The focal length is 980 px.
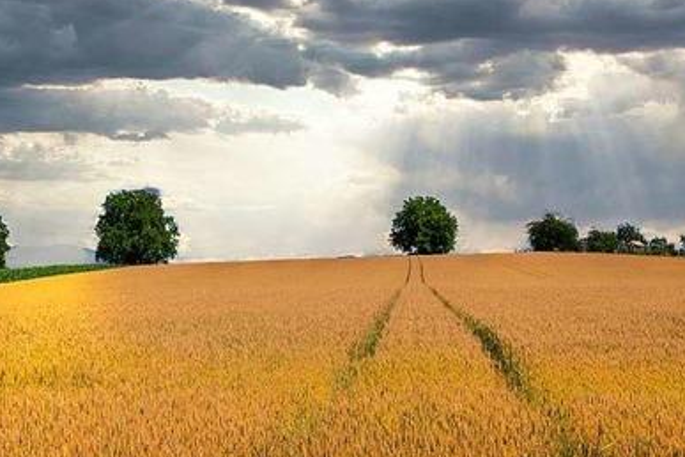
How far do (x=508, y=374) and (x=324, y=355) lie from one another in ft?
12.5

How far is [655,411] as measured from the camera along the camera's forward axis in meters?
11.9

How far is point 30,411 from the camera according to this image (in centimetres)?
1258

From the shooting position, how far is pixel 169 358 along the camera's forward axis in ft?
61.8

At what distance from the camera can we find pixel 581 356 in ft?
61.1

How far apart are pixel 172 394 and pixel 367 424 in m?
3.79

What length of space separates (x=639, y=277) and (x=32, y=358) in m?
55.9

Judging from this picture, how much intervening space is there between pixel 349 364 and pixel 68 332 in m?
11.5

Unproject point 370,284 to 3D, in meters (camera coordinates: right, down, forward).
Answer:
(1.71, 3.40, 59.35)

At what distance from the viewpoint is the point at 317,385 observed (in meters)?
14.5

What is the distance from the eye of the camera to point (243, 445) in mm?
9615

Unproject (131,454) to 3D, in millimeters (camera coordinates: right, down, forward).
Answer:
(-2019, 2164, 9238)

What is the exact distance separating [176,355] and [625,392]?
30.0 ft

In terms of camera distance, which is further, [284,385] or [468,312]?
[468,312]

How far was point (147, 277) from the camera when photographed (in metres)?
78.7

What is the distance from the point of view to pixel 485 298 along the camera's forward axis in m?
40.6

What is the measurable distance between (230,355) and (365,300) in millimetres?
21170

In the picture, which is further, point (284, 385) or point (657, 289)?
point (657, 289)

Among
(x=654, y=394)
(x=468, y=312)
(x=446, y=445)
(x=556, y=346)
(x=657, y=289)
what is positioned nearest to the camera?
(x=446, y=445)

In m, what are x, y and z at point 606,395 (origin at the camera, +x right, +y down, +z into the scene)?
(3.55, 2.26, 13.25)

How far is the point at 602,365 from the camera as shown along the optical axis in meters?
17.4

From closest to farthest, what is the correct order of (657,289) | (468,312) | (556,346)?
(556,346) → (468,312) → (657,289)

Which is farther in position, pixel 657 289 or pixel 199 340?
pixel 657 289
